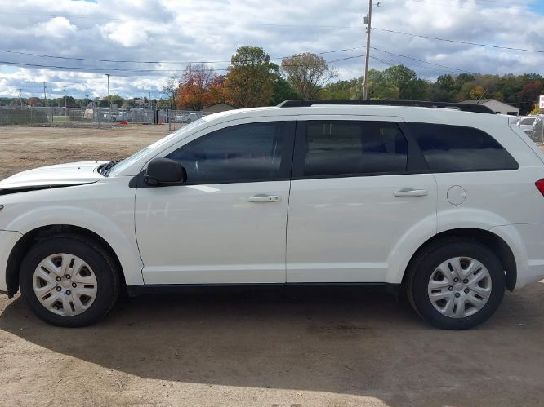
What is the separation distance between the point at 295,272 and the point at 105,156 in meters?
15.7

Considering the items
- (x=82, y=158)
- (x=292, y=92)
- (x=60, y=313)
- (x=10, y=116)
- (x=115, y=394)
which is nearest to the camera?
(x=115, y=394)

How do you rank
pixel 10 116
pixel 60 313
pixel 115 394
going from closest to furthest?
pixel 115 394, pixel 60 313, pixel 10 116

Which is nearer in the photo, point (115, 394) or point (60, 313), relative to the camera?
point (115, 394)

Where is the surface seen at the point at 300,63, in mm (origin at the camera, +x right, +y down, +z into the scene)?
(3621, -17622, 68297)

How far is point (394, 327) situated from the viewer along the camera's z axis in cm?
466

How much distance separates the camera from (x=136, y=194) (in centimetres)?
432

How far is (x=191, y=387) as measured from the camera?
359 cm

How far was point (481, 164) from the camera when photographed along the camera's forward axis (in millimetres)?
4563

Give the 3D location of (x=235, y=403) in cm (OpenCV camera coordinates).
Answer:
(-23, 128, 341)

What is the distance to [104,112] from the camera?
6216 centimetres

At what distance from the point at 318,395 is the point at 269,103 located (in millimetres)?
70298

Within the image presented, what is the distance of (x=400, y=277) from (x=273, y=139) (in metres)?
1.57

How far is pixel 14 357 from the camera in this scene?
3.96m

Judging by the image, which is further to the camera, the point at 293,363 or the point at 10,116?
the point at 10,116

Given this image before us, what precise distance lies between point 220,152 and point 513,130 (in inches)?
99.1

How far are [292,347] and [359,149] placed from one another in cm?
171

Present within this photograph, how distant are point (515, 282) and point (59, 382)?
372 centimetres

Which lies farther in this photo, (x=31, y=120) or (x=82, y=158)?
(x=31, y=120)

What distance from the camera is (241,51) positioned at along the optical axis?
76038 millimetres

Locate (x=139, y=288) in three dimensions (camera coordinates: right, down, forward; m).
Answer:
(-1.10, 0.70, 4.42)

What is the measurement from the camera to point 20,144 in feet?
77.2

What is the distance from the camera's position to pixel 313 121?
178 inches
